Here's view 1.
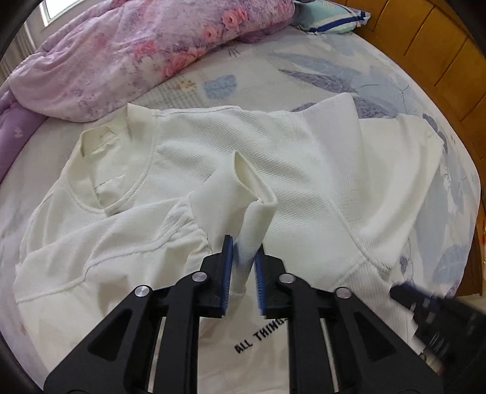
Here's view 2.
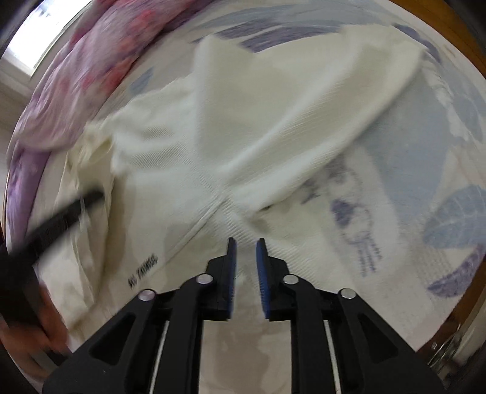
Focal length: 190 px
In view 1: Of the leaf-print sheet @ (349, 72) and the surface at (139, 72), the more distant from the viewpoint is the leaf-print sheet @ (349, 72).
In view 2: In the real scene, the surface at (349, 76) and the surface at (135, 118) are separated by 32.3 cm, point to point.
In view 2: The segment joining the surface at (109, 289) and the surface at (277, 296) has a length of 27.3 cm.
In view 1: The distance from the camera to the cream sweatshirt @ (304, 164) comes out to 20.6 cm.
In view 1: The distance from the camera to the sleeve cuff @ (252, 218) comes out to 9.6 cm.
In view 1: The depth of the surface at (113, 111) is 23.9 cm.
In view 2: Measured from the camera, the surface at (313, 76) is 19.9 cm away.
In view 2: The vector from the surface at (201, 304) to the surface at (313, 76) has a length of 27.0 cm.
